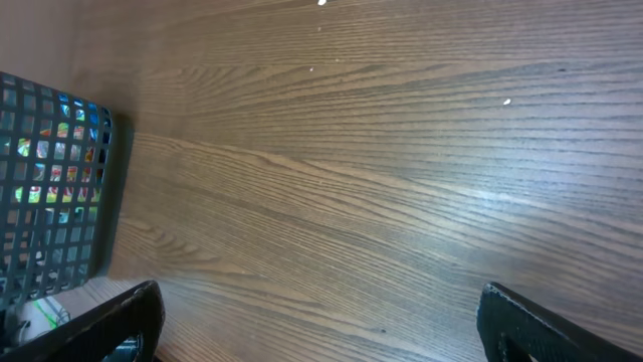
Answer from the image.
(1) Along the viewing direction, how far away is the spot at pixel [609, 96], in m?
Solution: 0.26 m
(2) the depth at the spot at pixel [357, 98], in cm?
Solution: 38 cm
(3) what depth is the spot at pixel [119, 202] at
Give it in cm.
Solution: 64 cm
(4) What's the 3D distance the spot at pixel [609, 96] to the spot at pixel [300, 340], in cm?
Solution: 39 cm
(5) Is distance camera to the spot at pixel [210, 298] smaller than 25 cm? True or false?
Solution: false
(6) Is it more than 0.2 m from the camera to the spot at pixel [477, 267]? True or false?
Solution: true
